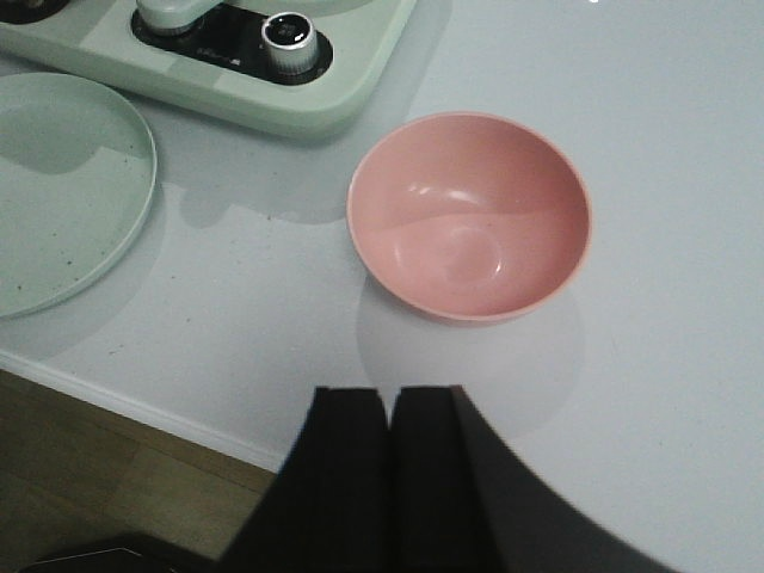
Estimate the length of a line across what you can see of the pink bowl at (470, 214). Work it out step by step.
Actual span ≈ 12.2 cm
Edge pixels: (393, 292), (544, 141)
Span in pixels = sqrt((544 - 393)^2 + (292 - 141)^2) = 214 px
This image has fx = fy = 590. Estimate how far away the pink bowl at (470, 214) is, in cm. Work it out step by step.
Distance = focal length * actual span / span in pixels = 590 * 12.2 / 214 = 33.6 cm
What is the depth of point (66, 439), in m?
1.075
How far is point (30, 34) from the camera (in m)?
0.381
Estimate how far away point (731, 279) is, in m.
0.371
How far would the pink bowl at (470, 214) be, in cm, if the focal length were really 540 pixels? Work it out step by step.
Distance = focal length * actual span / span in pixels = 540 * 12.2 / 214 = 30.8 cm
